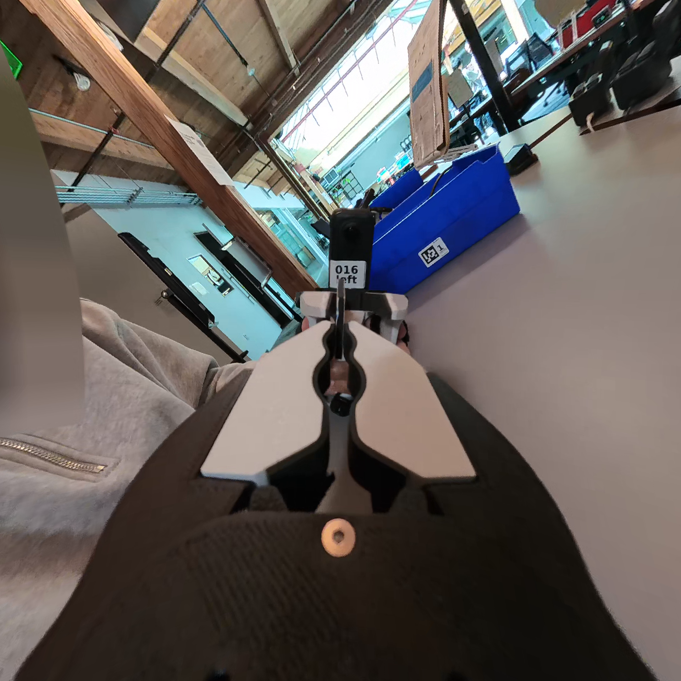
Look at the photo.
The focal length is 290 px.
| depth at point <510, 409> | 7.7 inches |
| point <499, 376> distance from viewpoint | 8.8 inches |
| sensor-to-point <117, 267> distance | 147.1 inches |
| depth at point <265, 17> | 150.9 inches |
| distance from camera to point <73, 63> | 101.8 inches |
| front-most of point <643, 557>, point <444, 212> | point <643, 557> |
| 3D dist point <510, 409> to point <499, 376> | 1.4 inches |
